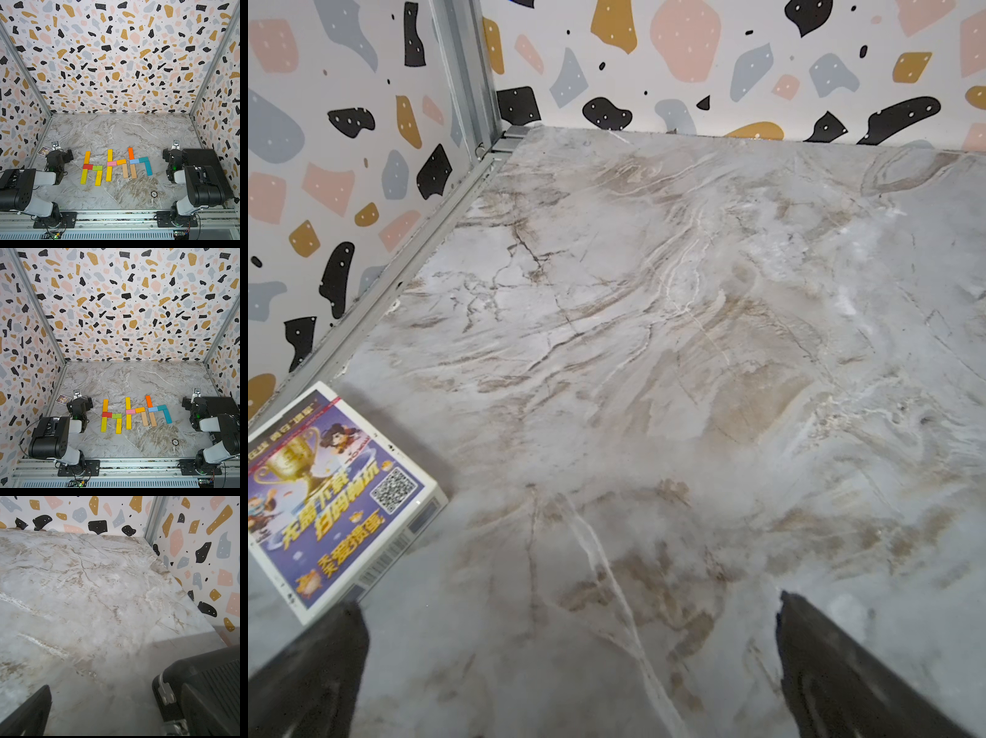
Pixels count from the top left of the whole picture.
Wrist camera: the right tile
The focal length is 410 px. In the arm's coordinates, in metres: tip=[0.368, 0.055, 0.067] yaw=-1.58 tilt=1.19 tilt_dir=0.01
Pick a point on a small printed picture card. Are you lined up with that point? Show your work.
Small printed picture card: pixel (319, 504)
Spot straight below the gripper: (580, 667)
Error right in the picture: about -0.102 m
Error up in the picture: about 0.051 m
Picture right, in the arm's axes = (cos(yaw), sin(yaw)) = (cos(-1.58), sin(-1.58)) = (-0.009, -1.000)
Picture up, in the arm's axes = (-sin(yaw), cos(yaw)) = (1.000, -0.009)
Move = error right * picture right + error up * picture up = -0.102 * (-0.009, -1.000) + 0.051 * (1.000, -0.009) = (0.052, 0.102) m
Target = tip + move = (0.368, 0.055) + (0.052, 0.102) = (0.420, 0.157) m
Distance to move = sqrt(0.052^2 + 0.102^2) = 0.114 m
Lined up (within 0.02 m)? 0.114 >= 0.02, so no
